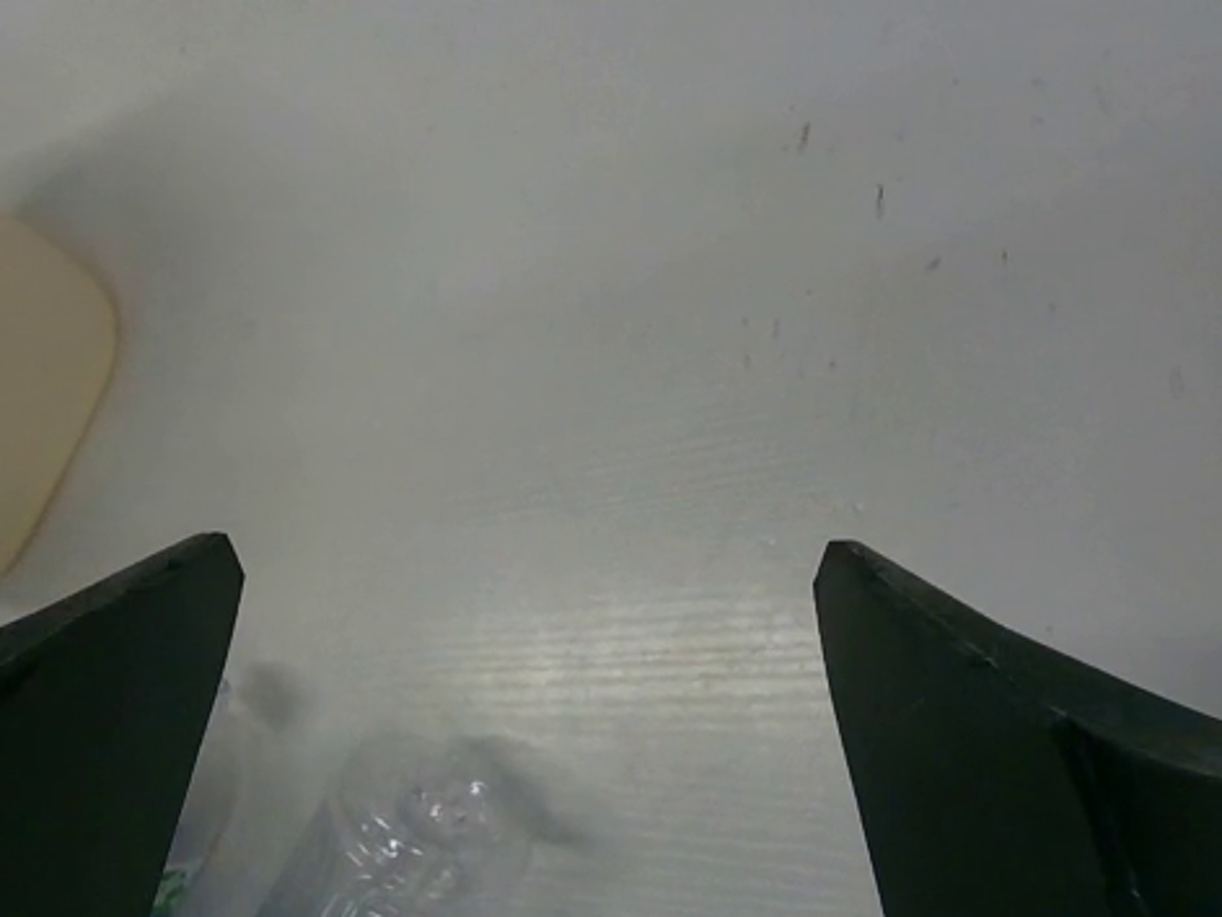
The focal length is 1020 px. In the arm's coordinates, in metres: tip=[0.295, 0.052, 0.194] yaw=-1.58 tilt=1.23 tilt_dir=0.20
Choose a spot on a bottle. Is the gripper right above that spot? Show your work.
Bottle: pixel (415, 850)
Where the gripper would land: (850, 651)
Offset right in the picture ≈ -0.154 m
Offset up in the picture ≈ -0.061 m
Picture right, in the arm's axes = (cos(yaw), sin(yaw)) = (cos(-1.58), sin(-1.58)) = (-0.009, -1.000)
Picture up, in the arm's axes = (-sin(yaw), cos(yaw)) = (1.000, -0.009)
Move = offset right * picture right + offset up * picture up = -0.154 * (-0.009, -1.000) + (-0.061) * (1.000, -0.009) = (-0.060, 0.155) m
Goal = tip + move = (0.295, 0.052) + (-0.060, 0.155) = (0.235, 0.207) m
Distance to move = sqrt((-0.060)^2 + 0.155^2) = 0.166 m
Lined up (within 0.02 m)? 0.166 >= 0.02, so no
